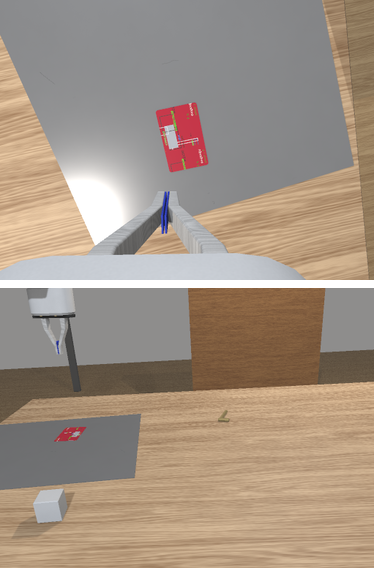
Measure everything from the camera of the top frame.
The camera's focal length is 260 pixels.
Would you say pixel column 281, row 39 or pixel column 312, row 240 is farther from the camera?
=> Pixel column 312, row 240
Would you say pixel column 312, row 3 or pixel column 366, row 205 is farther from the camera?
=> Pixel column 366, row 205
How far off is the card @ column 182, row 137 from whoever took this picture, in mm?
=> 350 mm
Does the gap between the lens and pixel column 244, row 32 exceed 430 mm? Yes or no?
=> No
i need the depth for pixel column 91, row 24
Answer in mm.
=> 318 mm
